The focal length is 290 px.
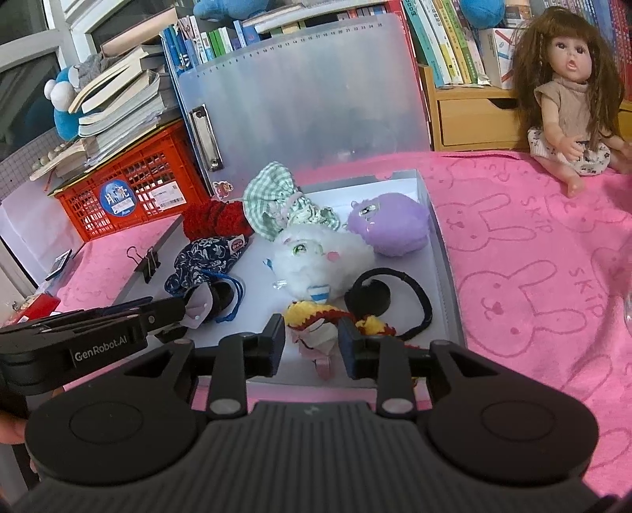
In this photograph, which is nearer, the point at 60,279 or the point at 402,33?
the point at 402,33

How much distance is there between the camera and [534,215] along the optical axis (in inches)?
9.25

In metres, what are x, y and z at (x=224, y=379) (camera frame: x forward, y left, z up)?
(0.067, 0.022, -0.032)

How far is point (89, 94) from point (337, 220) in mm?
462

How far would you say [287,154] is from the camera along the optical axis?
0.403 meters

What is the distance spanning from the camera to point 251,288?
0.263 m

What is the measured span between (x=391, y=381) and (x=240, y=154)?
0.396m

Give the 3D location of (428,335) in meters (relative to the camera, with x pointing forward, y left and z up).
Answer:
(0.176, -0.075, -0.054)

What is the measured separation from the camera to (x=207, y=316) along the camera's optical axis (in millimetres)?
232

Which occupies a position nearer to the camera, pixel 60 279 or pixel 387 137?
pixel 387 137

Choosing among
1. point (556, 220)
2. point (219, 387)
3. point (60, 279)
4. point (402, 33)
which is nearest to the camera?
point (219, 387)

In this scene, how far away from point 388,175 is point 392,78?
0.148 m

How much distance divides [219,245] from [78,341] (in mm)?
201

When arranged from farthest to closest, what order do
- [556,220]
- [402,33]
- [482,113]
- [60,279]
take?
[60,279]
[482,113]
[402,33]
[556,220]

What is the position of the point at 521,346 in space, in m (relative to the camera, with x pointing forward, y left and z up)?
(0.150, -0.136, -0.062)

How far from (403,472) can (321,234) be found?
0.647ft

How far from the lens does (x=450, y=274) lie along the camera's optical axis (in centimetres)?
17.3

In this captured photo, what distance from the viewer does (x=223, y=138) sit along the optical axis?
389 mm

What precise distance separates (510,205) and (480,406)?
0.279 m

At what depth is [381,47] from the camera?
308 millimetres

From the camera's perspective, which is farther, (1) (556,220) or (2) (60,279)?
(2) (60,279)

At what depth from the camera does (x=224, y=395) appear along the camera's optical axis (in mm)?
60

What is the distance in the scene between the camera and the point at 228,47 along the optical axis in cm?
34.4
